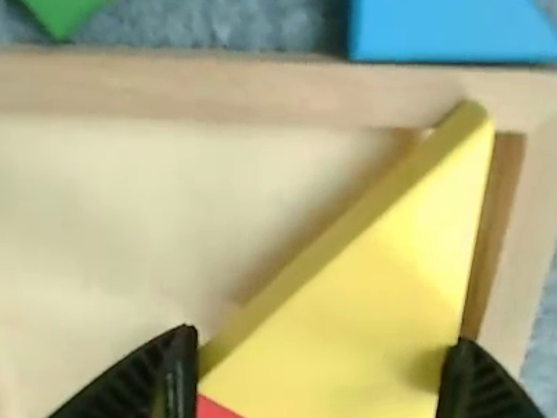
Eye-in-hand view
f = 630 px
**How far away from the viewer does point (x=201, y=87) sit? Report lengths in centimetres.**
Roughly 10.1 centimetres.

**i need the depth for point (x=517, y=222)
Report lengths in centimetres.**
Roughly 10.9 centimetres.

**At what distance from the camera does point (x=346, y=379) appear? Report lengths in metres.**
Roughly 0.115 metres.

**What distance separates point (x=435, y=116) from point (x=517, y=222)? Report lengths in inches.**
Roughly 1.0 inches.

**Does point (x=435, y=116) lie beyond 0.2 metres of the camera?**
No.

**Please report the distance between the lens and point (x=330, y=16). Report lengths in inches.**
Roughly 4.1 inches.

